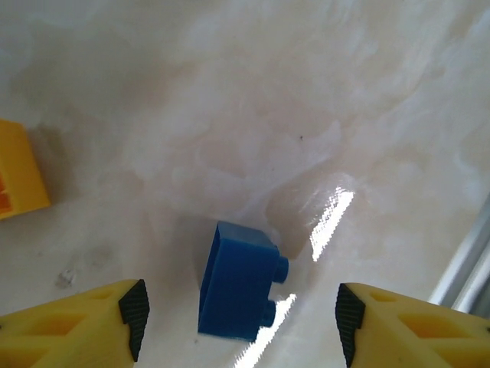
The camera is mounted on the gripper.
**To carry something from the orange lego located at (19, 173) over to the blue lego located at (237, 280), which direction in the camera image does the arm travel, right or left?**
right

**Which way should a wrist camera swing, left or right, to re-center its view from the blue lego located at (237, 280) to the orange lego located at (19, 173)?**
left

